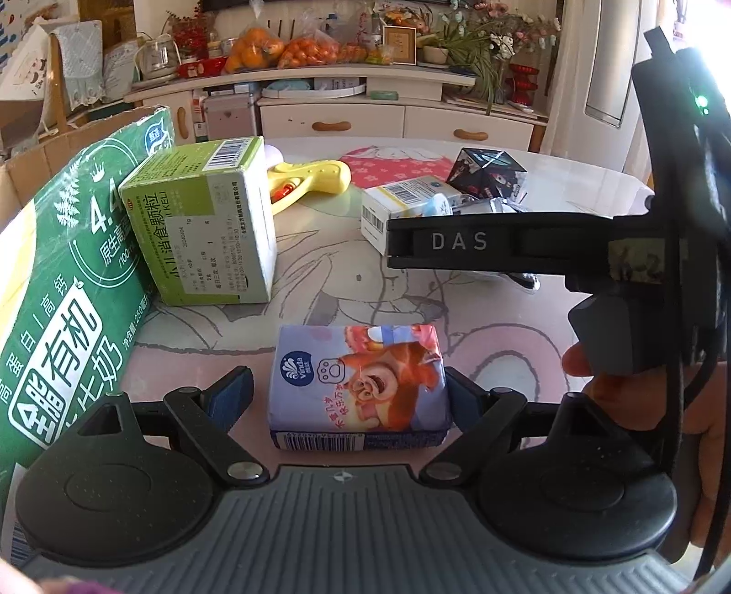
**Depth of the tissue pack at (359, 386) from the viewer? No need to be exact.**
About 12 cm

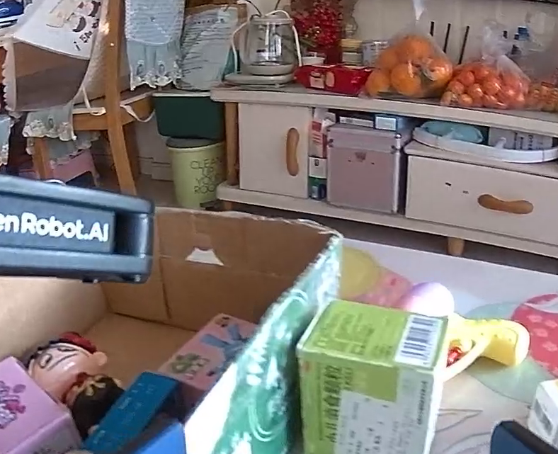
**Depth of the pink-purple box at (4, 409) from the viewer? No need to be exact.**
About 22 cm

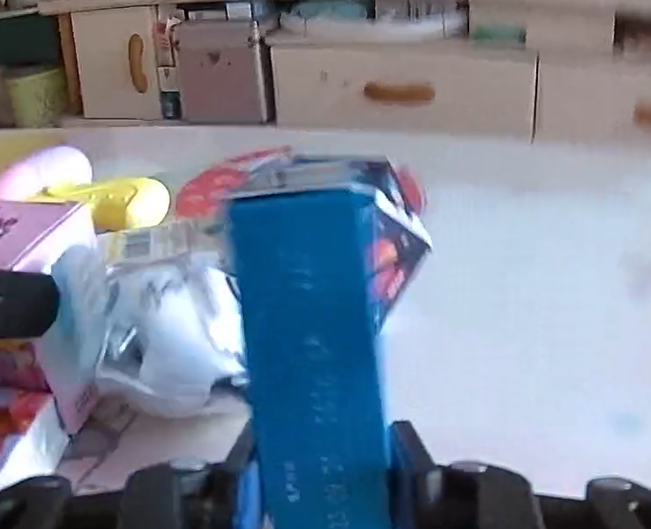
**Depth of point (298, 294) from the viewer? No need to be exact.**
About 10 cm

